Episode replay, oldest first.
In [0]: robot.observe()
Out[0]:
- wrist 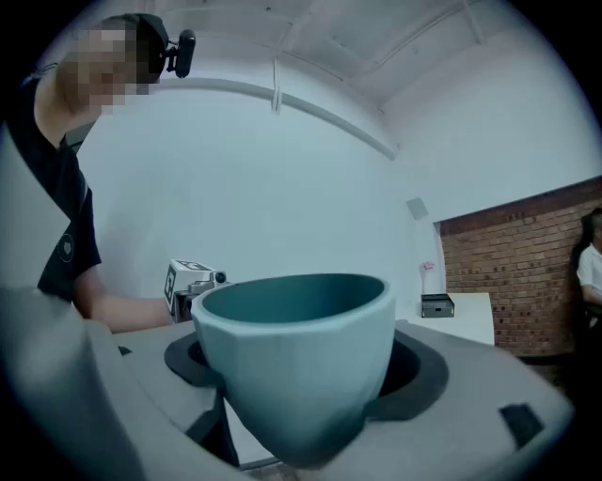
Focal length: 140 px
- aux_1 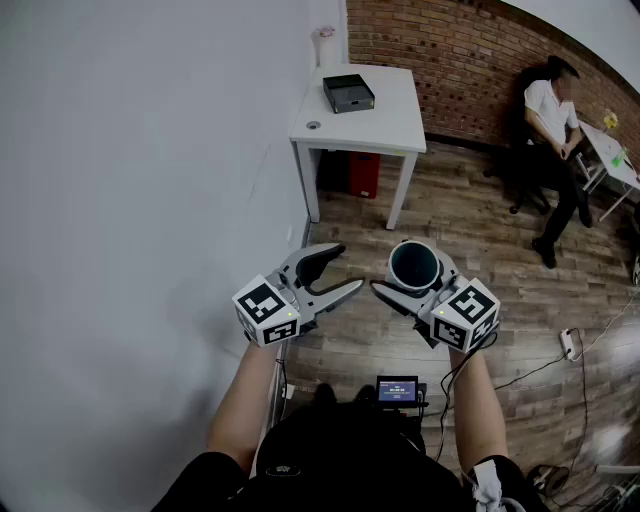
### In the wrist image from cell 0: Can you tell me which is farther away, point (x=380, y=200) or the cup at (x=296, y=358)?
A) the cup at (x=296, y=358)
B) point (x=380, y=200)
B) point (x=380, y=200)

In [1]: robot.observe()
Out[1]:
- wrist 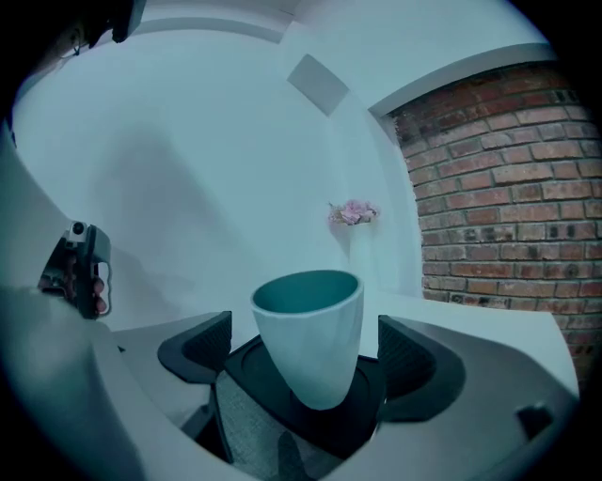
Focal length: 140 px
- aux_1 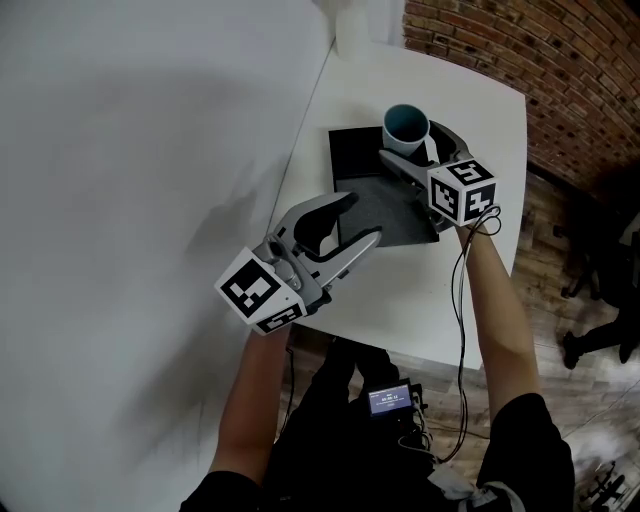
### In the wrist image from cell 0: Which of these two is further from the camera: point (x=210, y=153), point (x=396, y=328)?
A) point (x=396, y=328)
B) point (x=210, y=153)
B) point (x=210, y=153)

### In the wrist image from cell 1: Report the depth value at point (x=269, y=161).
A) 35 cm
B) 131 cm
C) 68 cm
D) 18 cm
A) 35 cm

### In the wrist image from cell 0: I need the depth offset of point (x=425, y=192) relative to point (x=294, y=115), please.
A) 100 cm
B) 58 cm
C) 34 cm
C) 34 cm

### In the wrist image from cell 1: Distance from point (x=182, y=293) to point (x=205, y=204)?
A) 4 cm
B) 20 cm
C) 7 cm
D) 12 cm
B) 20 cm

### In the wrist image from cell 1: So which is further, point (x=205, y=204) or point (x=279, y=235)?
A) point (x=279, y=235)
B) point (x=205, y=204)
A) point (x=279, y=235)

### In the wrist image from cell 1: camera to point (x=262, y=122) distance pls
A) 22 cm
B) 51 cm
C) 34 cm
C) 34 cm

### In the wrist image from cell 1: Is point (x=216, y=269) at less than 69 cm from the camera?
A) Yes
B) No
A) Yes

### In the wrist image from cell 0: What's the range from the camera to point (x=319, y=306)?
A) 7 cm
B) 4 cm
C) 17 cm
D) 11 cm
D) 11 cm

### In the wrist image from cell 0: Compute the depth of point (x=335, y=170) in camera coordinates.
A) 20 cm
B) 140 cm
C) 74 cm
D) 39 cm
C) 74 cm

